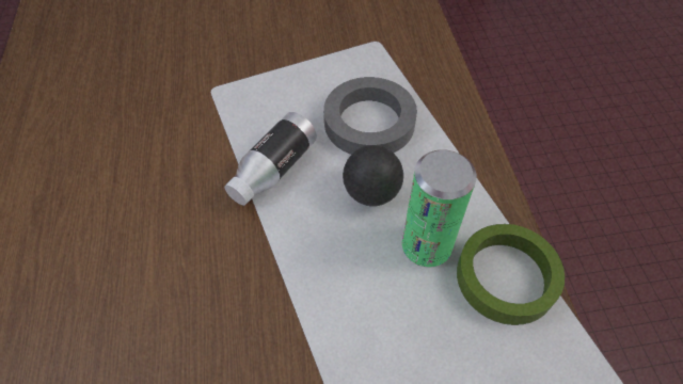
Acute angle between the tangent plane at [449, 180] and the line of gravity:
90°
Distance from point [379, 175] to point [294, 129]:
12.1 centimeters
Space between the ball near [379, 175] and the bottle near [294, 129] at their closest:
5.7 centimeters
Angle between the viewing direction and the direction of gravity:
35°
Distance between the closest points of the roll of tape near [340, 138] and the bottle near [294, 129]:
2.0 centimeters
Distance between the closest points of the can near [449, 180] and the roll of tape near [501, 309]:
0.9 centimeters
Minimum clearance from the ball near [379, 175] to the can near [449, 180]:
2.9 centimeters
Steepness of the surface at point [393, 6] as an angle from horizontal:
0°
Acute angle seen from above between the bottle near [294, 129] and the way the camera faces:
35°
